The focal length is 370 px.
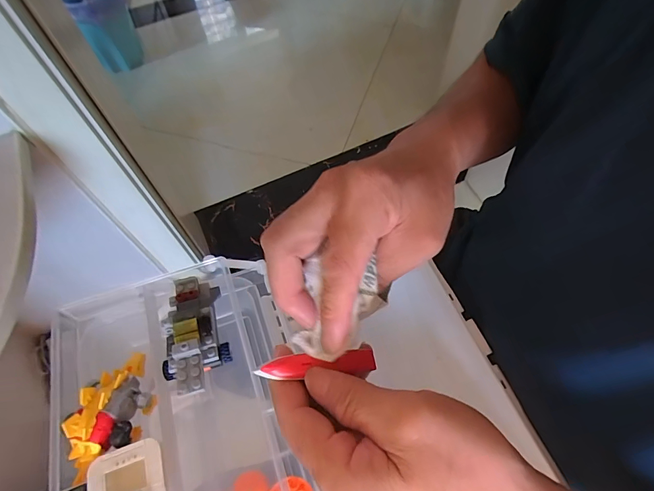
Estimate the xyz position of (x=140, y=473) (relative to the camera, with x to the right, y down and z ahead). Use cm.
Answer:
(-10.5, 12.8, 20.7)

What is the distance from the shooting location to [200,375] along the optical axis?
0.740ft

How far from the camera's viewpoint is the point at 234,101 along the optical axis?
5.380ft

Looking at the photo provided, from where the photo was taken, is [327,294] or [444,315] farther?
[444,315]

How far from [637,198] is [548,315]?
0.287 feet

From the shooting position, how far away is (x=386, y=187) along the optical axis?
0.663ft

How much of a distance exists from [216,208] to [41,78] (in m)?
0.659

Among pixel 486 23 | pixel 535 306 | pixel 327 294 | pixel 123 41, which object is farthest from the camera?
pixel 123 41

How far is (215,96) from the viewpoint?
5.051 ft

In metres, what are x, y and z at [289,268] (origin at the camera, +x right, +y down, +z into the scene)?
(-0.022, 0.013, 0.213)

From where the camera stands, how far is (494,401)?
31.2cm

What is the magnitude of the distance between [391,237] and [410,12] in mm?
1498

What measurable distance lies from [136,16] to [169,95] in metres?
0.347

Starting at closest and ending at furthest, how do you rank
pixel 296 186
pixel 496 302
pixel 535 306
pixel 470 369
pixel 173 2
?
pixel 535 306 → pixel 496 302 → pixel 470 369 → pixel 296 186 → pixel 173 2

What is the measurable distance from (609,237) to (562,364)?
0.083 m

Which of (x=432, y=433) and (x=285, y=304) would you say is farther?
(x=285, y=304)

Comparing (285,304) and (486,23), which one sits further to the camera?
(486,23)

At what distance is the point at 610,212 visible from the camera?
0.626 feet

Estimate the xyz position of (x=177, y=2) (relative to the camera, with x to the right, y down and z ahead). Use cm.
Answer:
(-59.3, -96.1, 145.5)

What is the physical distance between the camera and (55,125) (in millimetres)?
440

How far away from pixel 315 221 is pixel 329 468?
5.03 inches

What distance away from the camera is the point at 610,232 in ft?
0.627

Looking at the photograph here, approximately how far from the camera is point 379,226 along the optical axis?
20.7 cm
